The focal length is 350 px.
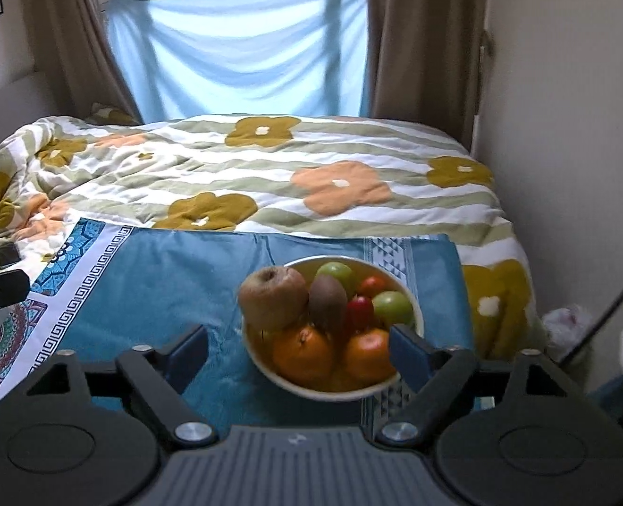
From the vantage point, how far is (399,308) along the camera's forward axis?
1.183 ft

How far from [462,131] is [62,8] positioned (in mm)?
2021

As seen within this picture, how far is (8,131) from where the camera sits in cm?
106.6

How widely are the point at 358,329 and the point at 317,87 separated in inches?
58.09

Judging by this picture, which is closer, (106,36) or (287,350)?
(287,350)

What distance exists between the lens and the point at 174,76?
4.915 feet

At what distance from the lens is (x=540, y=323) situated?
2.237ft

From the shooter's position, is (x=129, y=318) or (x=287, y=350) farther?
(x=129, y=318)

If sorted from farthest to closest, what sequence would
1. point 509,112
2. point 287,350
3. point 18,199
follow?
1. point 509,112
2. point 18,199
3. point 287,350

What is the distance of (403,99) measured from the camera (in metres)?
1.392

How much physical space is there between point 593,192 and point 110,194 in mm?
1391

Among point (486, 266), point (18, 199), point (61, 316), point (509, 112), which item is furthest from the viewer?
point (509, 112)

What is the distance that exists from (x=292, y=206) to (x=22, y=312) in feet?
2.223

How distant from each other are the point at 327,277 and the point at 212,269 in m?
0.188

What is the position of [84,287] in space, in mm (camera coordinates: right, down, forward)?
(-334, 52, 441)

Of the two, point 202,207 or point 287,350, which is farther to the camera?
point 202,207

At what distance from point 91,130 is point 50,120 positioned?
227mm

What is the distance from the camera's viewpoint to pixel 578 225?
0.727 metres

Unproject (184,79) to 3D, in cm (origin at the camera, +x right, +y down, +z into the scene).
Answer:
(-61.9, -86.0, 150.8)

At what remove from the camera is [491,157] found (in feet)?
4.087

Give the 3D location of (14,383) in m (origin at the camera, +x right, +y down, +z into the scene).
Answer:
(-0.377, 0.171, 0.307)

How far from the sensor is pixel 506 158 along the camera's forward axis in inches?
43.89

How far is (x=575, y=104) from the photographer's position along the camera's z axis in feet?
2.221
